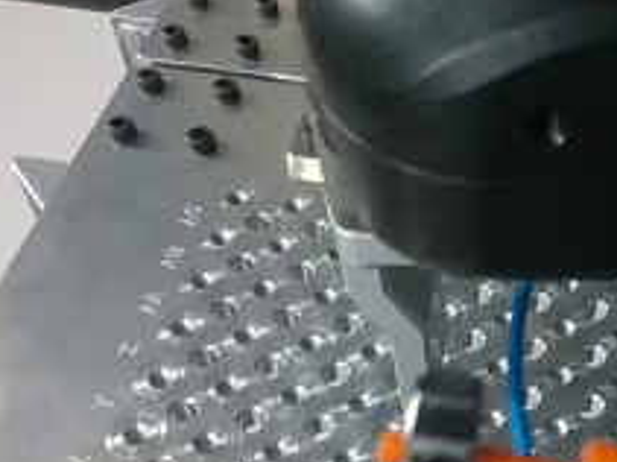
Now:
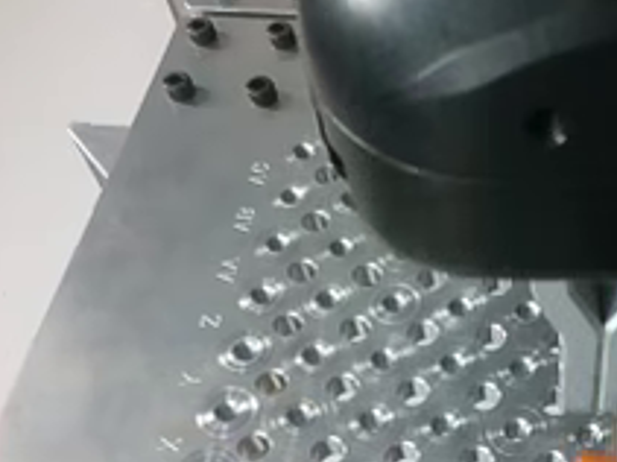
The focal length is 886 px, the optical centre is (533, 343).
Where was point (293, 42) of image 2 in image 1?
[237, 97]
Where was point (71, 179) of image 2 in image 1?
[6, 209]
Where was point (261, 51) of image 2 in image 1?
[205, 103]
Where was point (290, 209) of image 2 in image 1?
[218, 250]
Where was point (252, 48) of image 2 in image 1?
[197, 100]
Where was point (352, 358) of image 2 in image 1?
[264, 393]
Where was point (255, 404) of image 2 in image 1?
[164, 430]
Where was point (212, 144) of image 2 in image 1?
[148, 185]
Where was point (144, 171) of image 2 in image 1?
[79, 205]
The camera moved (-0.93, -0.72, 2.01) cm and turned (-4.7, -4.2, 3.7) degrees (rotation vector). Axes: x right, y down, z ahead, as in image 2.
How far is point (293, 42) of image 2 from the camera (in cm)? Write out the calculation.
Same point in image 1: (237, 97)
Lens distortion: small
Corrected for the turn = (237, 97) rotated by (4.7, 4.2, -3.7) degrees = (284, 41)
Shift in x = 284 - 293 = -9 px, too small to triangulate
Depth: about 33.0 cm
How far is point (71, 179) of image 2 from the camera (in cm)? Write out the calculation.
Same point in image 1: (6, 209)
Lens distortion: small
Corrected for the turn = (6, 209) rotated by (4.7, 4.2, -3.7) degrees = (74, 172)
Shift in y = 172 - 179 = -7 px, too small to triangulate
Depth: about 33.8 cm
